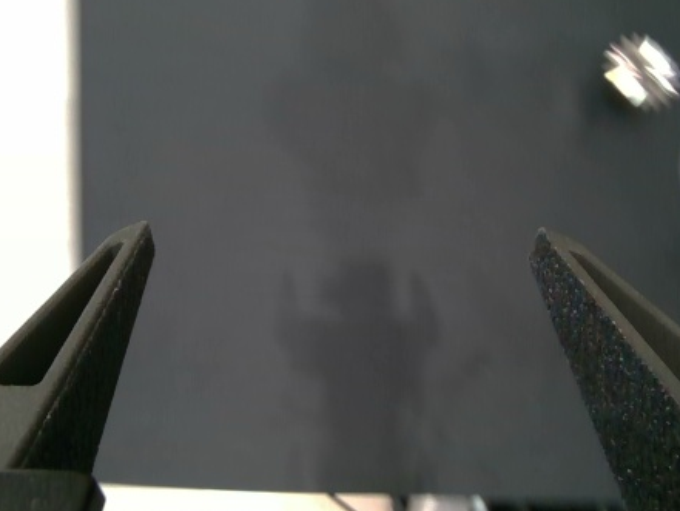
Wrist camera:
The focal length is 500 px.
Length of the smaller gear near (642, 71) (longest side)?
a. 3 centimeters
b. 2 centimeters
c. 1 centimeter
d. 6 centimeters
d. 6 centimeters
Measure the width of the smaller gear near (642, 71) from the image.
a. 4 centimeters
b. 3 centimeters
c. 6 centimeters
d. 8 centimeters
a. 4 centimeters
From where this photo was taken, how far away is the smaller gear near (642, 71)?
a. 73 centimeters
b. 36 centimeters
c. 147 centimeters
b. 36 centimeters
